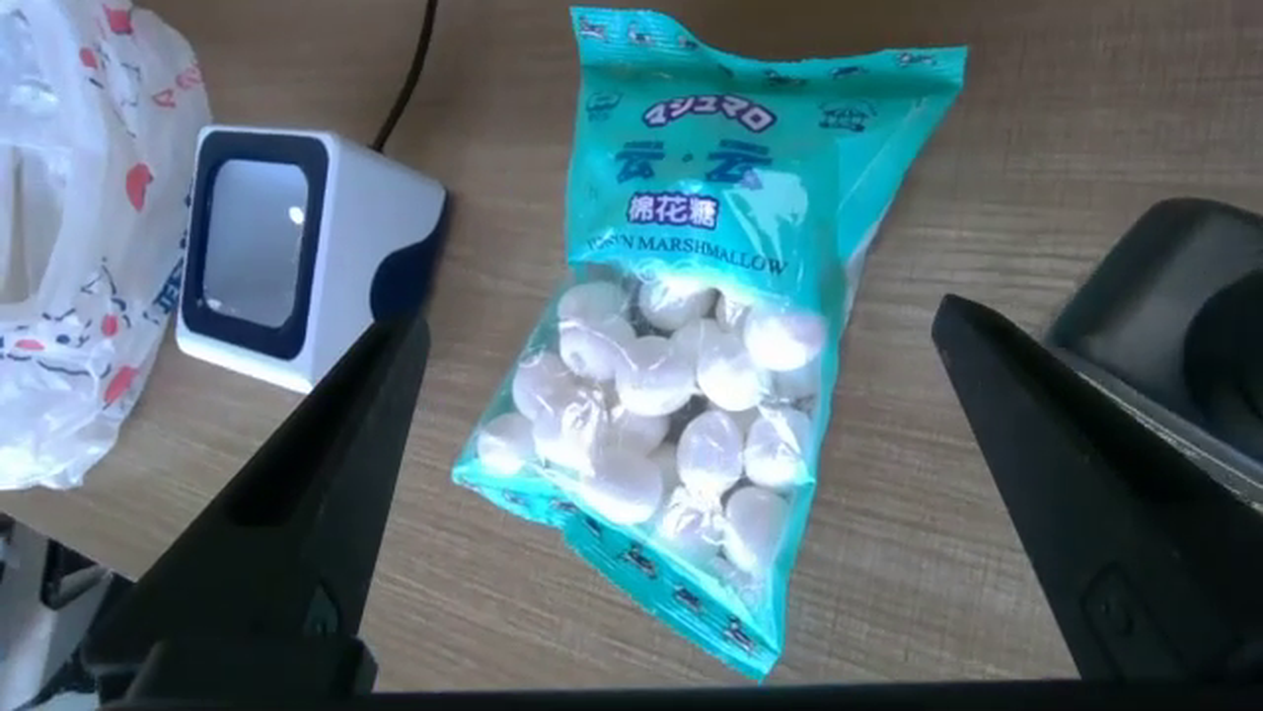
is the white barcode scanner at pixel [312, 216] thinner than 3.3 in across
no
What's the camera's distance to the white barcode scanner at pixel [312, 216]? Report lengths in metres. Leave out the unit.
0.253
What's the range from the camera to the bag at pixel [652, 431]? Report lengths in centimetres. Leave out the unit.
21.2
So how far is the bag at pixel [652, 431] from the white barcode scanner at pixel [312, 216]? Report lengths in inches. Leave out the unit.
6.3
